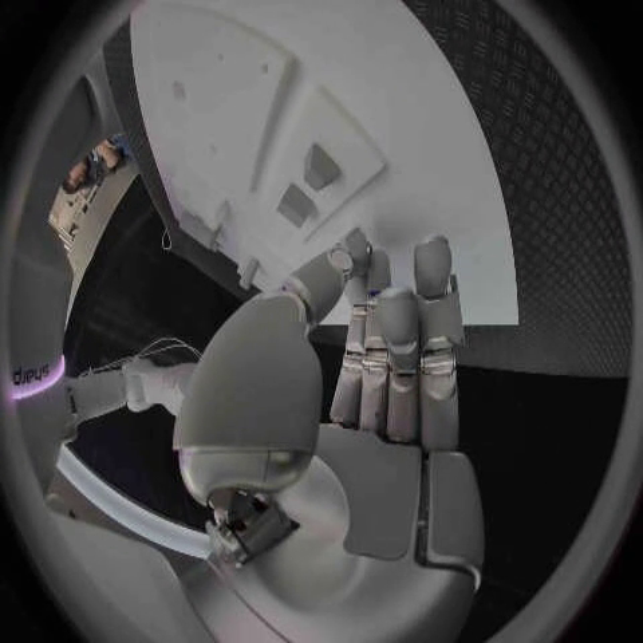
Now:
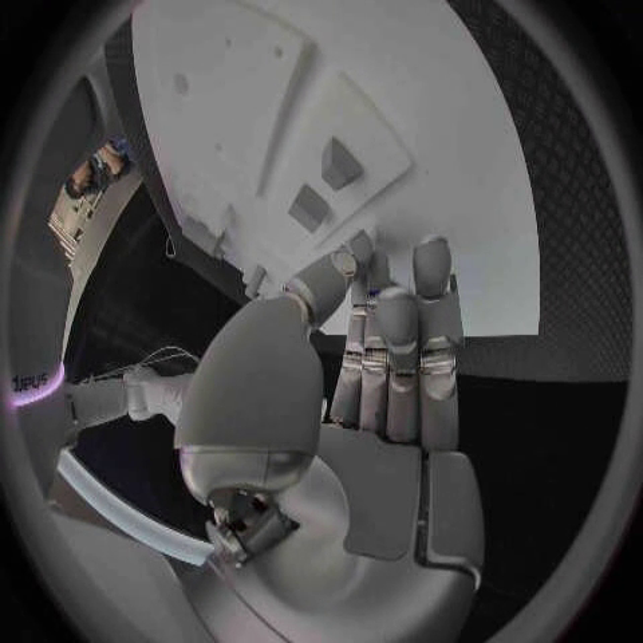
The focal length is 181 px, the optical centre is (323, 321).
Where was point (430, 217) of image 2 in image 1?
[406, 213]
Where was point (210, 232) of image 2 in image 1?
[207, 226]
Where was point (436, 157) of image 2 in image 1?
[407, 158]
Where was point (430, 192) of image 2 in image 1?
[404, 190]
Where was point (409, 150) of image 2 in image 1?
[382, 153]
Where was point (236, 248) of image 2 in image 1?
[231, 241]
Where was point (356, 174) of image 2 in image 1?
[335, 176]
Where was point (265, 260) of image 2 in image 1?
[258, 253]
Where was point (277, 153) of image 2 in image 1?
[267, 155]
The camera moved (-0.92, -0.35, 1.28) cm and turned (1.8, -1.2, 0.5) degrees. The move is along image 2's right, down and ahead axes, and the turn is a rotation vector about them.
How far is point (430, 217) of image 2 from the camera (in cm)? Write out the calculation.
Same point in image 1: (406, 213)
Lens distortion: too large to triangulate
Depth ≈ 9.3 cm
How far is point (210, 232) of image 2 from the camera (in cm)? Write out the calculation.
Same point in image 1: (207, 226)
Lens distortion: too large to triangulate
Depth ≈ 21.3 cm
